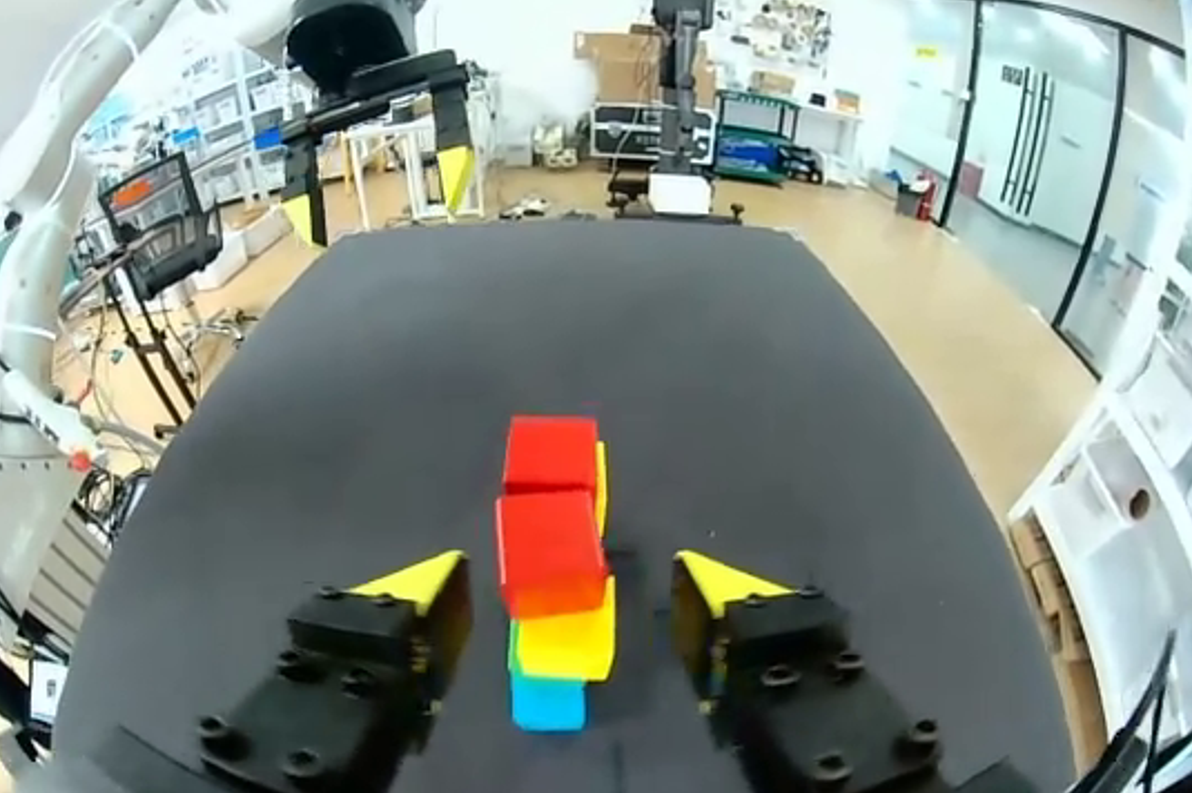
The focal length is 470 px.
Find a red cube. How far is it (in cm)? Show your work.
Position in the image: (551, 549)
Edge pixels: (500, 558), (600, 551)
Span in pixels = sqrt((600 - 500)^2 + (558 - 551)^2) = 100 px
True span ≈ 2.9 cm
Depth = focal length * true span / span in pixels = 470 * 2.9 / 100 = 13.6 cm
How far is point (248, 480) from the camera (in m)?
0.280
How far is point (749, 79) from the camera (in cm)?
339.5
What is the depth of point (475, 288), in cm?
47.7
